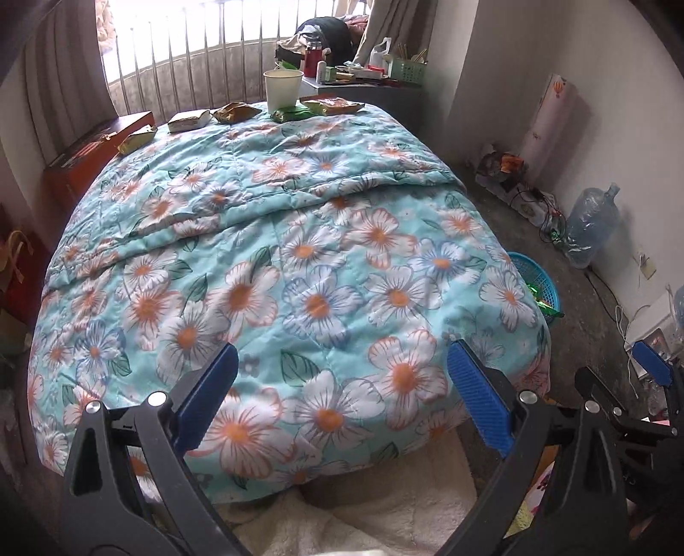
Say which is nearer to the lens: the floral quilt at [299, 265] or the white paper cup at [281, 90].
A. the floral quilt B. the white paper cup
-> A
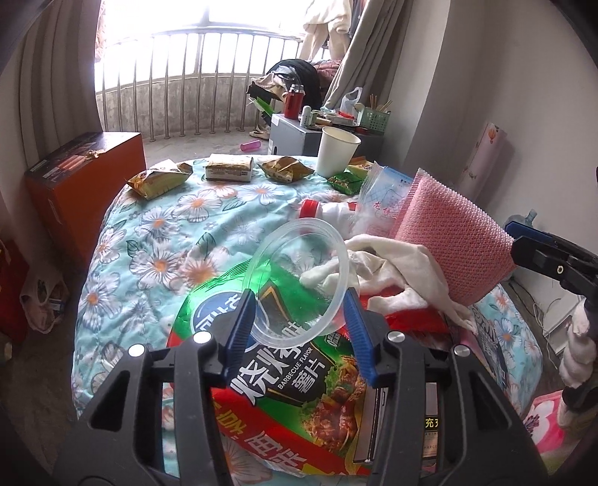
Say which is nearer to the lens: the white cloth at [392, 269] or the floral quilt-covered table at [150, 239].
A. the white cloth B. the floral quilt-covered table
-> A
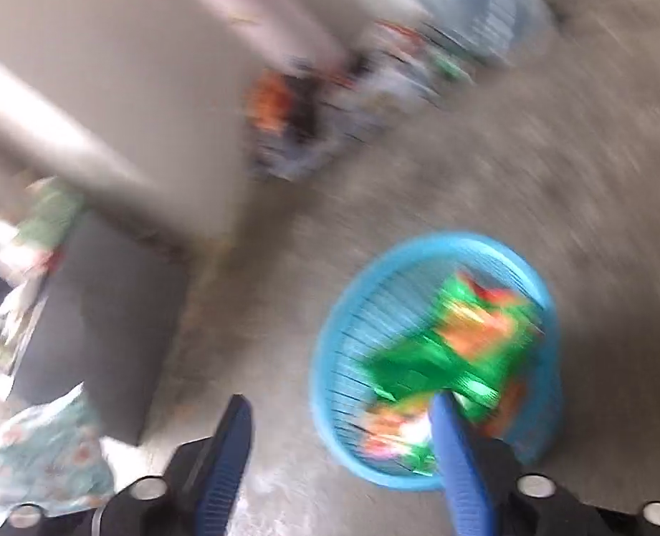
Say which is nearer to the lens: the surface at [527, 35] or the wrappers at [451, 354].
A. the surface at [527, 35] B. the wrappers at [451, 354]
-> B
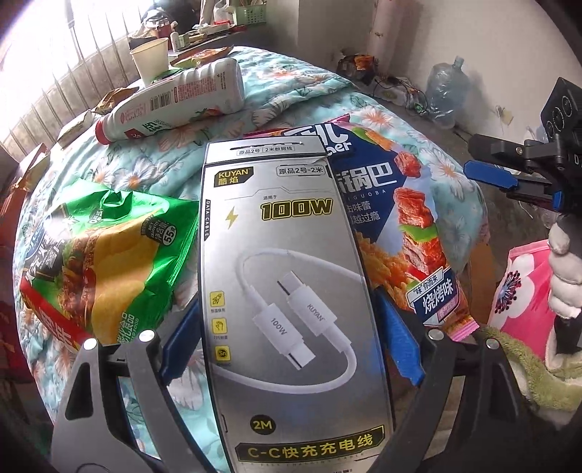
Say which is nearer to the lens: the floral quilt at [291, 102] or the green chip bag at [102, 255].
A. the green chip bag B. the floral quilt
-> A
